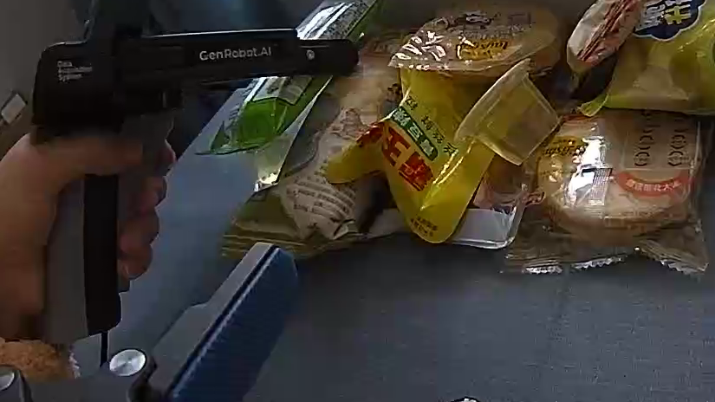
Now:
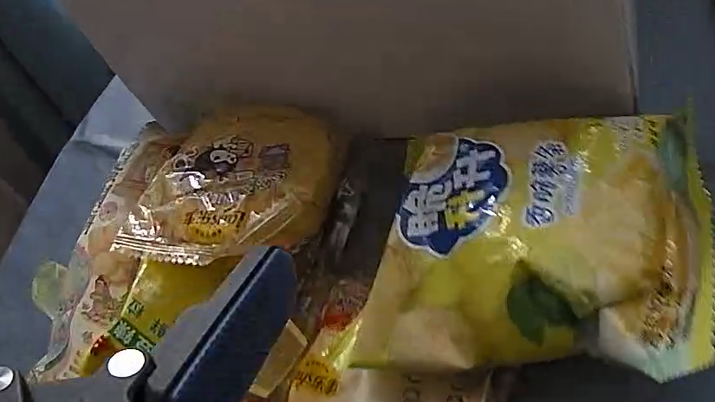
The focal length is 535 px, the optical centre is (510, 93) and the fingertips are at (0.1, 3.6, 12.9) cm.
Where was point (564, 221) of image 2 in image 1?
out of view
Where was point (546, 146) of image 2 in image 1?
out of view
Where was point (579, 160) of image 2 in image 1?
out of view
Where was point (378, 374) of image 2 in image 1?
[620, 126]
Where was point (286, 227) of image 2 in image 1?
[538, 52]
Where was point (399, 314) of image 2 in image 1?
[640, 74]
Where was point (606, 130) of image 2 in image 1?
out of view
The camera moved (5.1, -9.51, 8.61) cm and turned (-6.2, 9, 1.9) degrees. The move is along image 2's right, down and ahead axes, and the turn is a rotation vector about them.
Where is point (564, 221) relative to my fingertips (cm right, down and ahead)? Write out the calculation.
In image 1: out of view, so can't triangulate
Depth by eye ≈ 13.8 cm
Right of the camera = (x − centre x) × depth / focal length = (564 − 510) × 13.8 / 535 = 1.4 cm
Down from the camera = (y − centre y) × depth / focal length = (221 − 93) × 13.8 / 535 = 3.3 cm
Offset = (right, down, depth) − fingertips = (1.4, 3.3, 13.8) − (0.1, 3.6, 12.9) = (1.3, -0.3, 0.9) cm
Between the fingers? maybe
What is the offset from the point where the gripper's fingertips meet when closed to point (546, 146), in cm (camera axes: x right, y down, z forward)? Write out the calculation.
In image 1: out of view, so can't triangulate
Depth by eye ≈ 16.1 cm
Right of the camera = (x − centre x) × depth / focal length = (546 − 510) × 16.1 / 535 = 1.1 cm
Down from the camera = (y − centre y) × depth / focal length = (146 − 93) × 16.1 / 535 = 1.6 cm
Offset = (right, down, depth) − fingertips = (1.1, 1.6, 16.1) − (0.1, 3.6, 12.9) = (1.0, -2.0, 3.2) cm
Between the fingers? no
